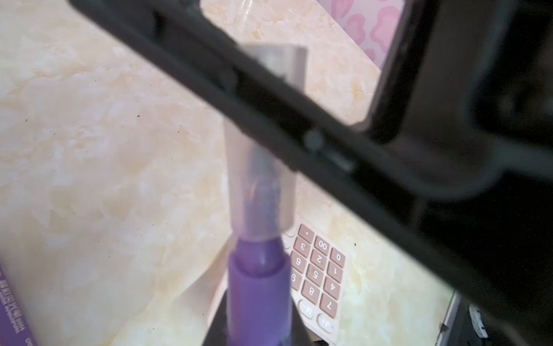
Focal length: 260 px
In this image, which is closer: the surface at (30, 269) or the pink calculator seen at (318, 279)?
the surface at (30, 269)
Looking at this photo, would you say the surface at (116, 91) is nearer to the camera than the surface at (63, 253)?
no
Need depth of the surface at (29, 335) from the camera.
16.8 centimetres
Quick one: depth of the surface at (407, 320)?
32.1 centimetres
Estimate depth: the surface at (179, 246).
24.0 centimetres
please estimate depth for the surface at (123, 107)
26.9 centimetres
